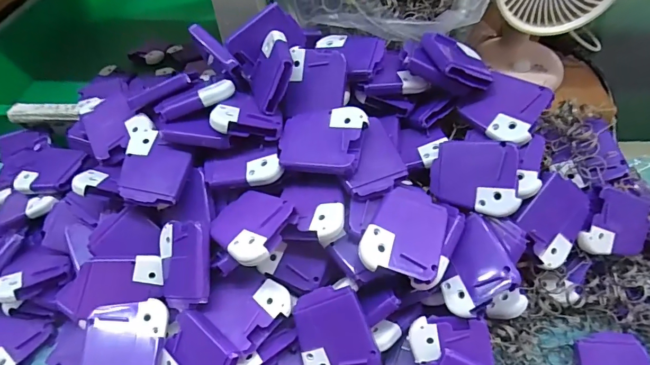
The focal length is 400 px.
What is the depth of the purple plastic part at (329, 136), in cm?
29.5
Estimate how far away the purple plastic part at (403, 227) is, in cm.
27.1
